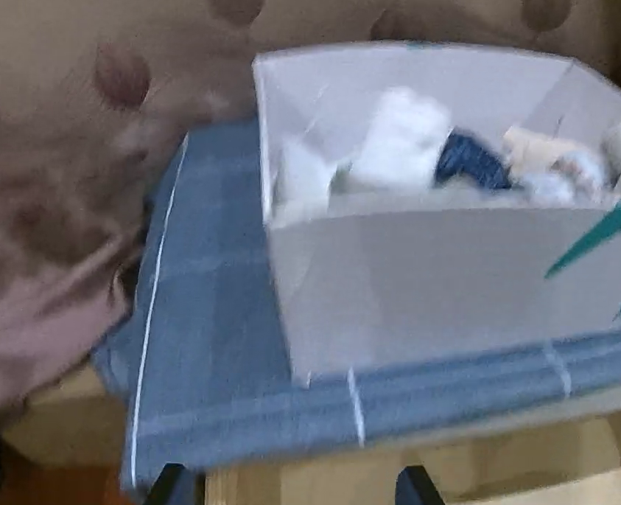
Please report the distance between the lens and point (95,375). Measure in inches.
=> 20.2 inches
Out of point (349,317) and point (498,23), which is closer in?
=> Point (349,317)
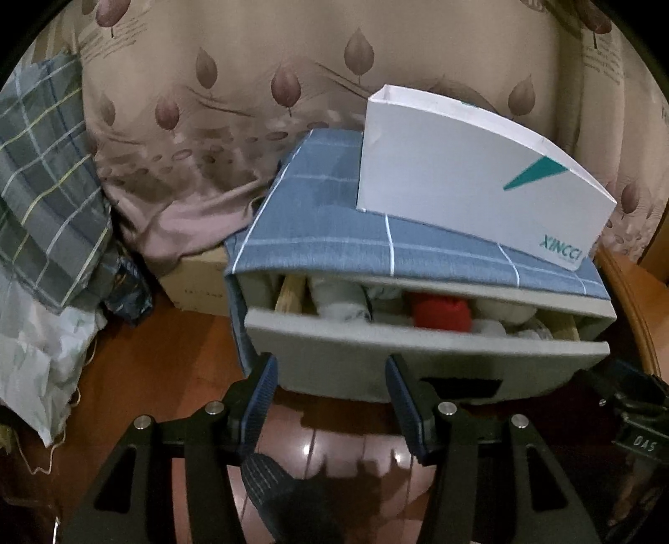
Please report the distance between the lens and point (279,328). Measure in inches.
=> 7.8 inches
Out of point (516,153) and point (440,477), which is closer in?
=> Point (440,477)
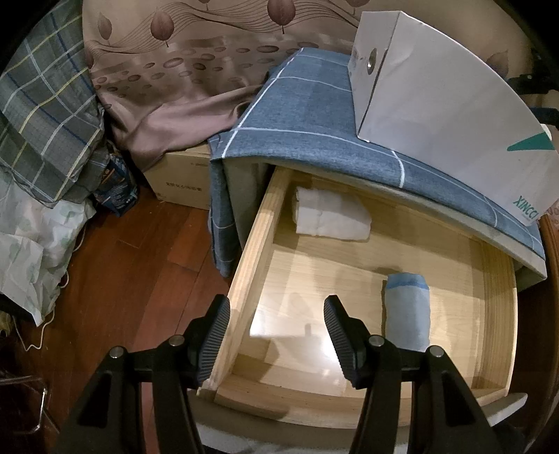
Please report the distance between the lens and point (389,335). Measure in inches.
=> 7.7 inches
Out of point (139,183) and point (297,190), which is closer in?
=> Point (297,190)
